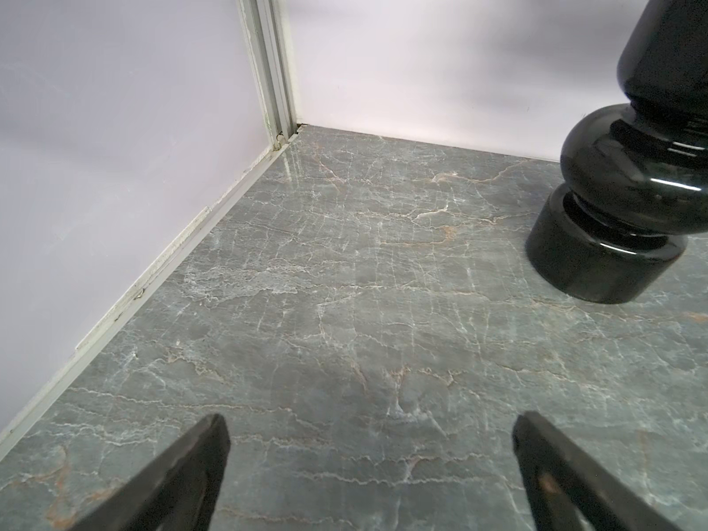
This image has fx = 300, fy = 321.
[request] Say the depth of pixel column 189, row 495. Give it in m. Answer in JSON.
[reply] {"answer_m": 0.081}
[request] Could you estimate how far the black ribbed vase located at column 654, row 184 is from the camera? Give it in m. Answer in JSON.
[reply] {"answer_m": 0.162}
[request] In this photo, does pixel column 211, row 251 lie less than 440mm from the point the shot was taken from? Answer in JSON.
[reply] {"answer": true}
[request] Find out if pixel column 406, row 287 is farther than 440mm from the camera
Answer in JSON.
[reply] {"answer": false}
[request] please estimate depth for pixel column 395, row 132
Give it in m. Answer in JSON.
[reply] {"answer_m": 0.413}
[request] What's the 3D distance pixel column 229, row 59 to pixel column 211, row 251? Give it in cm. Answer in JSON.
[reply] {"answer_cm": 21.5}
